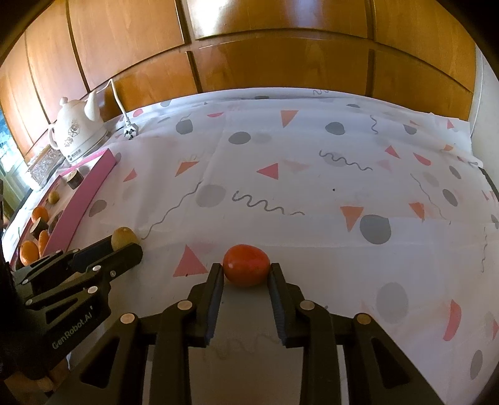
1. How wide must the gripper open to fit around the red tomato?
2.9 cm
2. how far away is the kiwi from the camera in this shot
13.9 cm
